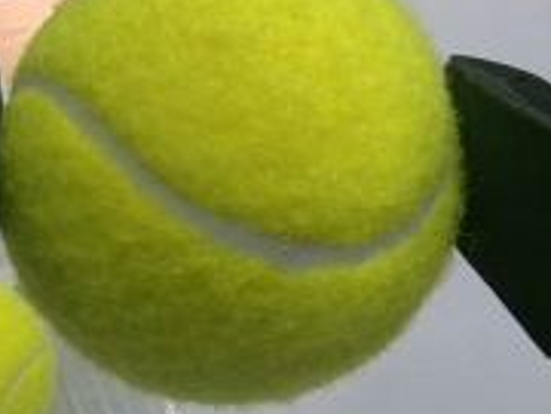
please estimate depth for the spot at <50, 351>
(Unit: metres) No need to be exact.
~0.22 metres.
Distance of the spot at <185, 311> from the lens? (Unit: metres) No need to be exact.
~0.09 metres.
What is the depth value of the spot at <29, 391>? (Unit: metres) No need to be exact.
~0.21 metres.
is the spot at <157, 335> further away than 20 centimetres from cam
No.
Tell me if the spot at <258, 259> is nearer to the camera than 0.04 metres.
No.
